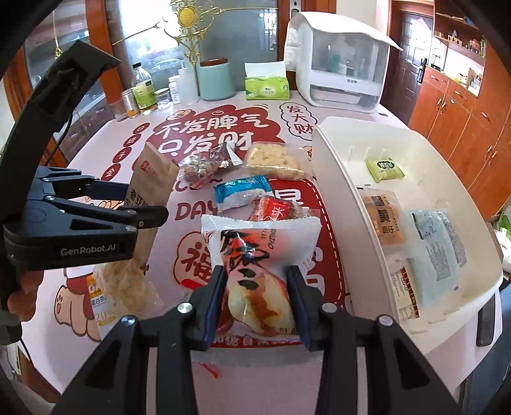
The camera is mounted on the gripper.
Q: Suppose a robot must pull the green sachet at (384, 169), not push it, so it lines up with the image centre. Which side of the green sachet at (384, 169) should the gripper hold, left or right?
A: left
Q: If someone meant to list the blue packet at (240, 192) and the green sachet at (384, 169) from right to left but mistakenly went left to right, which would they name first, the blue packet at (240, 192) or the green sachet at (384, 169)?
A: the blue packet
